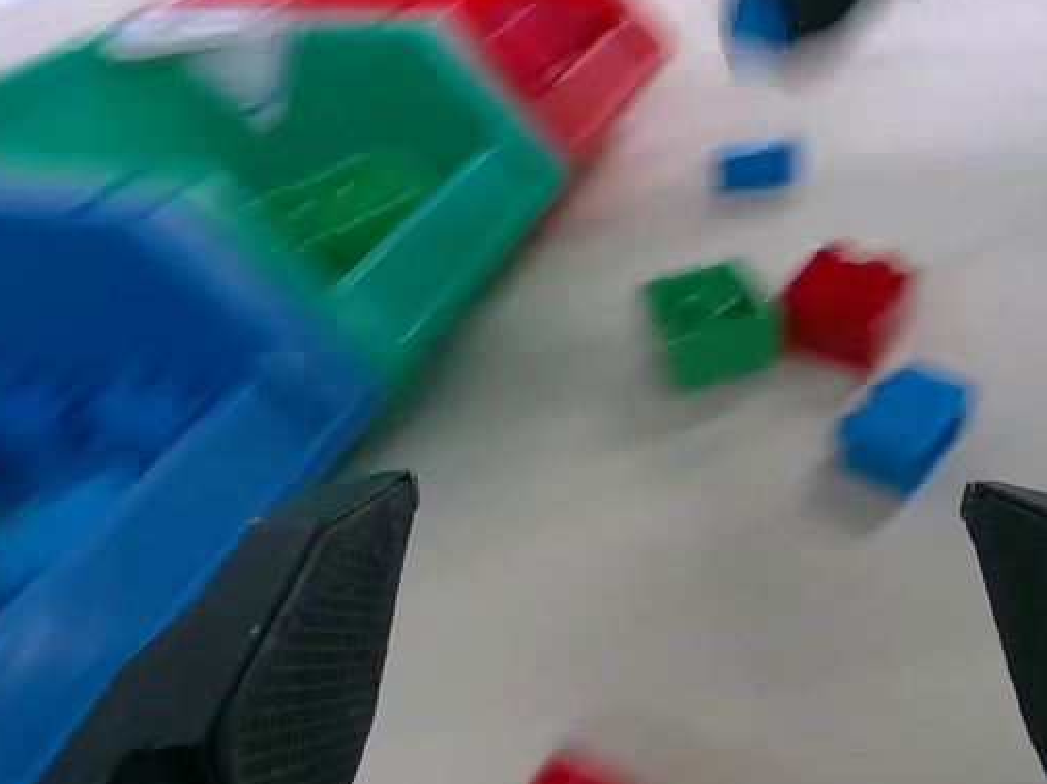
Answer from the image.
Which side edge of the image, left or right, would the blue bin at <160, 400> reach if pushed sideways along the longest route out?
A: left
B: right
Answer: B
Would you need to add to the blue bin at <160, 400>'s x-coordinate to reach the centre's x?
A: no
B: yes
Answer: B
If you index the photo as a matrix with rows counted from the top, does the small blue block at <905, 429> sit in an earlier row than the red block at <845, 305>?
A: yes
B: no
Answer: B
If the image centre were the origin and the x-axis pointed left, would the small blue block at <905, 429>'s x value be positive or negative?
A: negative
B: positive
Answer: A
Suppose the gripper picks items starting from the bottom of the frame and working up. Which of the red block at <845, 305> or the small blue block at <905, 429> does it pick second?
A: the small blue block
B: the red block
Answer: B
